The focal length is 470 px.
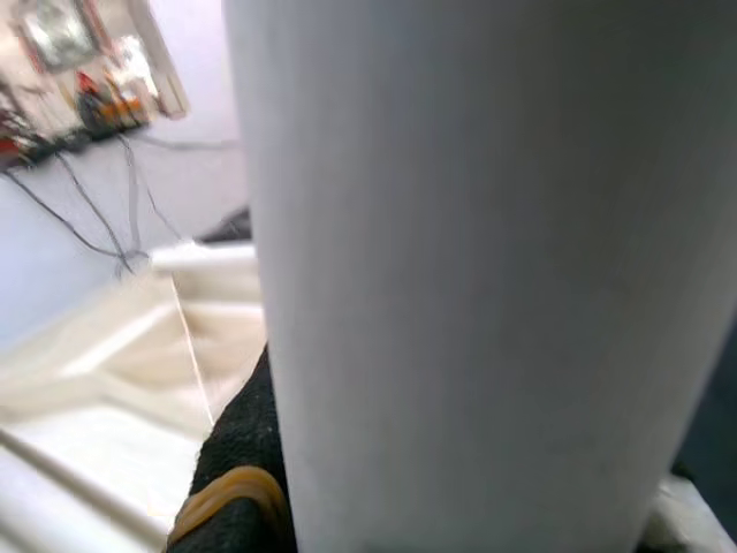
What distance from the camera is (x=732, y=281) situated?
5.1 centimetres

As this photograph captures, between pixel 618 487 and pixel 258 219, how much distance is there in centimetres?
5.9

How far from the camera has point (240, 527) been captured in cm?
6.0

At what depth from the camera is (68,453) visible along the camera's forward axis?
0.890 ft

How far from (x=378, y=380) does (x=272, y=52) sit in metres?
0.039

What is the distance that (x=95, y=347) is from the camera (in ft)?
1.222

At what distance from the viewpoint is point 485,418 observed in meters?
0.055

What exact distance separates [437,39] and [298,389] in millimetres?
46

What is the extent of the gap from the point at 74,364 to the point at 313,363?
0.356m

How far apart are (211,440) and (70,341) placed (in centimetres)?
41.3

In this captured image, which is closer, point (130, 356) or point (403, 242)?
point (403, 242)

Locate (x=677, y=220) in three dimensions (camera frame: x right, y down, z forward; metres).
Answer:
(0.030, -0.005, 0.045)

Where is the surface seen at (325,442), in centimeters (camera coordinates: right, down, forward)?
(-0.6, 2.3, 6.3)

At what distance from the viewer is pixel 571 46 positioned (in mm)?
40

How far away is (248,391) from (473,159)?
5.3cm

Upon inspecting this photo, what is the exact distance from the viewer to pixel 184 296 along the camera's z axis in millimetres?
409

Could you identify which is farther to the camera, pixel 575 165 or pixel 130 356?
pixel 130 356

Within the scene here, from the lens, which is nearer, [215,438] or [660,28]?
[660,28]

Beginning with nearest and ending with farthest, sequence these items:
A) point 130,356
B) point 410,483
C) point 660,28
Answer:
point 660,28, point 410,483, point 130,356

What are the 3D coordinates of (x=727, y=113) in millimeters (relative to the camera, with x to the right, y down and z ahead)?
(32, -14, 42)

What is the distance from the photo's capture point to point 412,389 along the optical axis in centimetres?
5.5

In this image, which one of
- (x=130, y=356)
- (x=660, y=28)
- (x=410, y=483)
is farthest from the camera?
(x=130, y=356)

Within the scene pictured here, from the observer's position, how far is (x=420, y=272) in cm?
5.0
